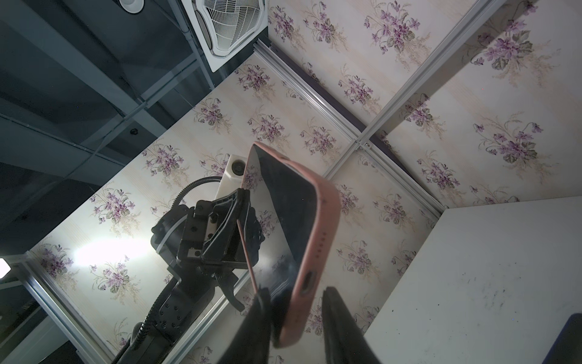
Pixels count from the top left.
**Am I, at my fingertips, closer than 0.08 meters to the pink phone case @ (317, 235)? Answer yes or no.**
yes

